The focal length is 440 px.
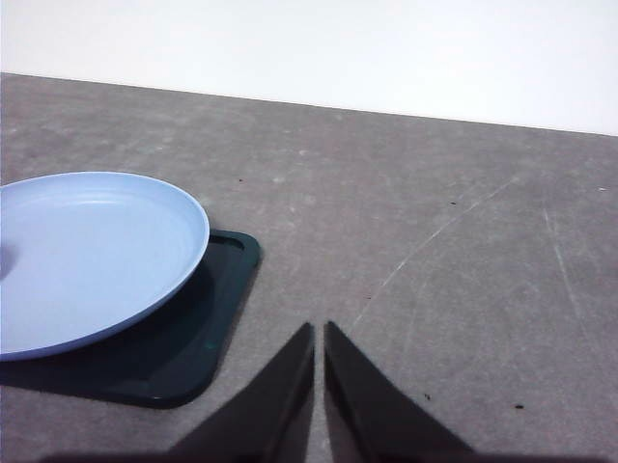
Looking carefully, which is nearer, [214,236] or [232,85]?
[214,236]

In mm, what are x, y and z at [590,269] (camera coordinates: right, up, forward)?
(232, -33, 372)

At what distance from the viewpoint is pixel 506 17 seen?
611mm

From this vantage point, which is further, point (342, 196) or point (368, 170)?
point (368, 170)

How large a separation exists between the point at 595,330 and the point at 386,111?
0.474 meters

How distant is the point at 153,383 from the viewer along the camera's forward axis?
0.780ft

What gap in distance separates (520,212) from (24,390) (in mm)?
436

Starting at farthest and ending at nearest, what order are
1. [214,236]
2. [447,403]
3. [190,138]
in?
[190,138] → [214,236] → [447,403]

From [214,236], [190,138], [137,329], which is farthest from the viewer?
[190,138]

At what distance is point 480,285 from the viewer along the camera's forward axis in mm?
342

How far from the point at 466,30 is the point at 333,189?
1.150 ft

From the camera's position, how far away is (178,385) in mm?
238

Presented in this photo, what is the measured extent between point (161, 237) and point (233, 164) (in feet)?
0.571

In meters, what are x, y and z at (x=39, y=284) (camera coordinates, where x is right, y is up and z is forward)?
(-0.187, -0.036, 0.295)

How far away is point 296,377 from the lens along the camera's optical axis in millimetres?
89

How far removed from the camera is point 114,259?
1.050 feet

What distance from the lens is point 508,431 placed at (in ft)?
0.775

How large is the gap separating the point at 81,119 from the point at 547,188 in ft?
1.913

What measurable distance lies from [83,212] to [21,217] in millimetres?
43

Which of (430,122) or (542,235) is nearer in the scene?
(542,235)

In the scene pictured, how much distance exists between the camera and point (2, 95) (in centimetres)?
62.3

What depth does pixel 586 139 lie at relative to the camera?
0.667 meters

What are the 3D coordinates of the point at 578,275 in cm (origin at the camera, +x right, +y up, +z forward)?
(21.7, -3.7, 36.4)
